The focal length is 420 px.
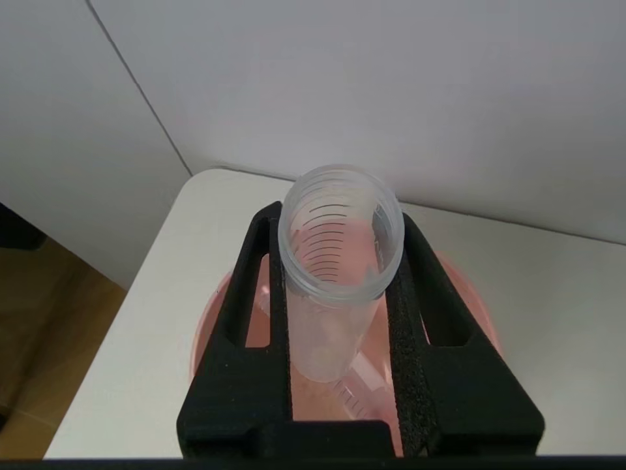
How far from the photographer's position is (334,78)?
0.761ft

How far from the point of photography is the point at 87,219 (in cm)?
56.2

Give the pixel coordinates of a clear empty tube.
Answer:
(337,262)

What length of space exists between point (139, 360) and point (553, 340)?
0.276 metres

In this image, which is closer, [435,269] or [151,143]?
[435,269]

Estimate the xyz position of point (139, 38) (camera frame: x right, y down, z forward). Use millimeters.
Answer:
(-104, -117, 245)

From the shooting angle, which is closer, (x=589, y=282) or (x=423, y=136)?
(x=423, y=136)

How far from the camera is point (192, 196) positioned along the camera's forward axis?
0.351m

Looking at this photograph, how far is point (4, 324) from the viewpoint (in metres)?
1.138

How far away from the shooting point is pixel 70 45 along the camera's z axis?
0.264m

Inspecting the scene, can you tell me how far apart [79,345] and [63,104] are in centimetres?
95.2

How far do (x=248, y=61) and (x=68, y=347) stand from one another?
111.9cm

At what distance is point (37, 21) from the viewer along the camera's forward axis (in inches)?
9.88

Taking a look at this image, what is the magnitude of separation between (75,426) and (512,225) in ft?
1.098

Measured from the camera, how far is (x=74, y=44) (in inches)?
10.32

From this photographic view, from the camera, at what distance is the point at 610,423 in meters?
0.243

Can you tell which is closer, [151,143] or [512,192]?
[512,192]

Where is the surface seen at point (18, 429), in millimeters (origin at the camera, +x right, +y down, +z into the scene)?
(-732, 484, 1011)
